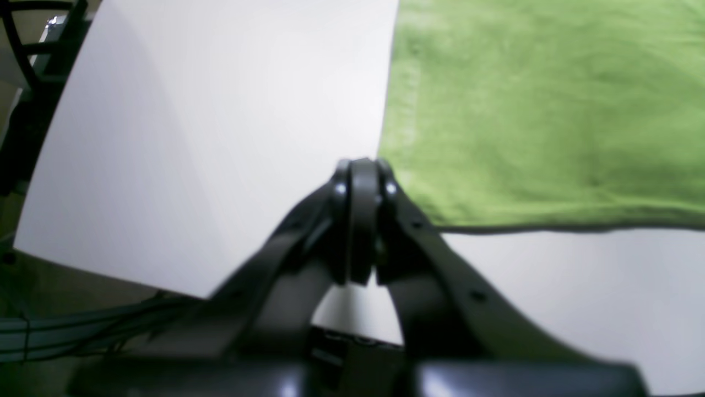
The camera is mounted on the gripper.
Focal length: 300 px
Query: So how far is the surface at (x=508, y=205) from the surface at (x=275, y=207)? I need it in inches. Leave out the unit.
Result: 5.0
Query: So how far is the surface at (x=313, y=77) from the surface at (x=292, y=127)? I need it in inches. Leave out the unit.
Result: 1.4
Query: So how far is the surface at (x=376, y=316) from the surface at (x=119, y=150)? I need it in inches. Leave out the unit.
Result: 8.0
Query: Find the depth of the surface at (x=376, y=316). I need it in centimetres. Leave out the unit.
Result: 15.2
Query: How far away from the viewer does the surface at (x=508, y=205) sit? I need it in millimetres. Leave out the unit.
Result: 150
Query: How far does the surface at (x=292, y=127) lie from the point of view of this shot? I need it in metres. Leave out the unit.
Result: 0.184
